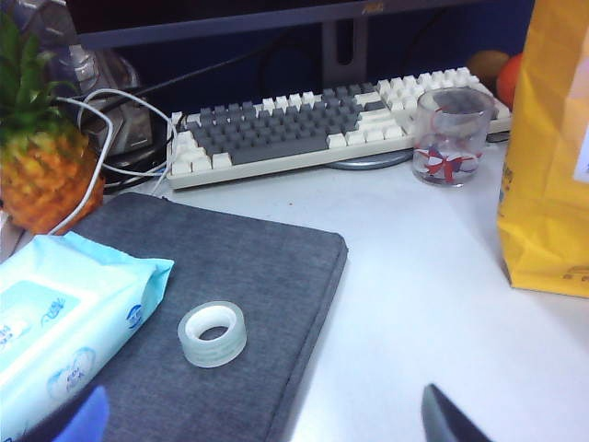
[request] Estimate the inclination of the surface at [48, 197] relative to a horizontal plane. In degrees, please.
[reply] 87
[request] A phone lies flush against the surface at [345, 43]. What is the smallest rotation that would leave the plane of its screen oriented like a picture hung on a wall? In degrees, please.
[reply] 6
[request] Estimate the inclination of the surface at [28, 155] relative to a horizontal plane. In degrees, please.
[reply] 70
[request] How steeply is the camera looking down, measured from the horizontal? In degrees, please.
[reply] 38
